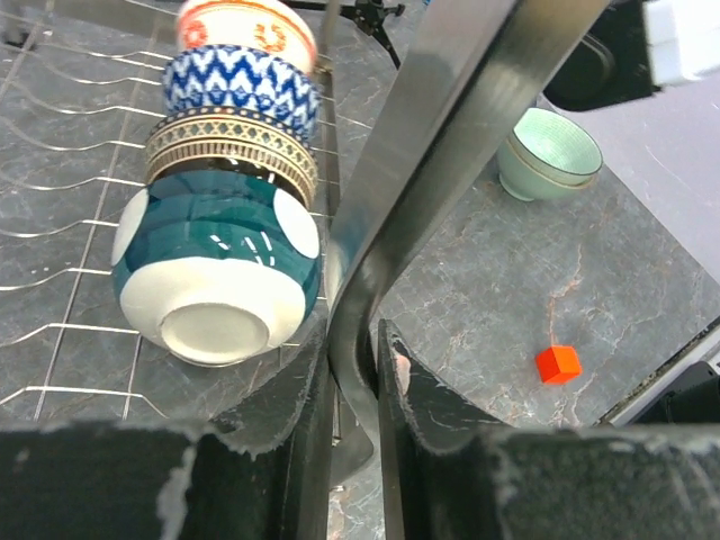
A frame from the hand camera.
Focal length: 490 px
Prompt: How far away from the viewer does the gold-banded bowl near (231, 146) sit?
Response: That's 0.23 meters.

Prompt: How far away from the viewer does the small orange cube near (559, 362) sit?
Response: That's 0.42 meters.

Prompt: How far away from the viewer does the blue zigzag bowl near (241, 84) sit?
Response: That's 0.24 meters.

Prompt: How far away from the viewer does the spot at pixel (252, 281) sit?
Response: That's 0.21 meters.

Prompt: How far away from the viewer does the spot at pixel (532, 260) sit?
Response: That's 0.52 meters.

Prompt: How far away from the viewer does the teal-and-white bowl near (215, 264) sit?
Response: That's 0.20 meters.

